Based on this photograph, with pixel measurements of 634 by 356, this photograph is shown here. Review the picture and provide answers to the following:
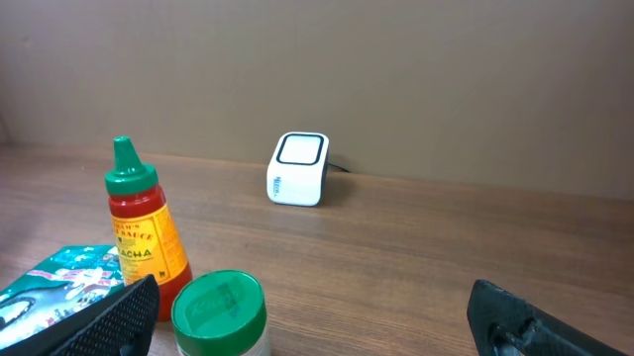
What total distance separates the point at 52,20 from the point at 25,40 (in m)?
0.105

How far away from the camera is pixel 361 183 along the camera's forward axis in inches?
23.77

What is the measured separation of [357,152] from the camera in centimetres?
62.7

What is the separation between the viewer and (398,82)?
0.554 metres

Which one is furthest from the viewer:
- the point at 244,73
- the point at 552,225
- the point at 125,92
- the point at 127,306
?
the point at 125,92

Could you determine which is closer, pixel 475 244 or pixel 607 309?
pixel 607 309

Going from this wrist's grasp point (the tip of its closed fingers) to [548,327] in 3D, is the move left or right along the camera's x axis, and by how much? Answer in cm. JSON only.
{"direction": "right", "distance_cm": 4.8}

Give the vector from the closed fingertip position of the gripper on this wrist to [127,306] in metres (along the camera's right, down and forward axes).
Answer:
(-0.046, -0.003, -0.016)

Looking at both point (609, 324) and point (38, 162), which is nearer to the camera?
point (609, 324)

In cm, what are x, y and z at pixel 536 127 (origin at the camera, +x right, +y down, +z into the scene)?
(36.7, -8.2, 52.6)

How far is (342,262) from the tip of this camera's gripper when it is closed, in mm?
314

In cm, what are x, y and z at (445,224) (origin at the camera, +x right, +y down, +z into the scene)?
(19.3, 7.1, 47.2)

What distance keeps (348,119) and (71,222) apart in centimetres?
48.4

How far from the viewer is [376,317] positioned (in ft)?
1.050

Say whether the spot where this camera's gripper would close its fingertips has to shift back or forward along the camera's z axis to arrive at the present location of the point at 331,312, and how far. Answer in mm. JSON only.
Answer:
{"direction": "forward", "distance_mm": 232}

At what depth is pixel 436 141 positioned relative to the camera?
1.897ft

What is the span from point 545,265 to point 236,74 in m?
0.582

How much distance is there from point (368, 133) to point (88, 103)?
655 millimetres

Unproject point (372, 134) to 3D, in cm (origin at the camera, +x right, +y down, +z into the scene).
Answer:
(11.0, -7.9, 60.4)

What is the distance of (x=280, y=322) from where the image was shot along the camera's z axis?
1.035 feet

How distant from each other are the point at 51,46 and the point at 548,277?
101.3 cm

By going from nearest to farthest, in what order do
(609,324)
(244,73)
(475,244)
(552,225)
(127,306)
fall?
(127,306) < (609,324) < (475,244) < (552,225) < (244,73)

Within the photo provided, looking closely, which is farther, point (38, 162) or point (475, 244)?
point (38, 162)

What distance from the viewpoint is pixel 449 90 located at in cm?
53.8

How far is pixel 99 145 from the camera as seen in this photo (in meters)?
0.796

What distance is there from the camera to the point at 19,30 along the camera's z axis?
0.716 metres

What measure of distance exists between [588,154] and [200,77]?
0.712 m
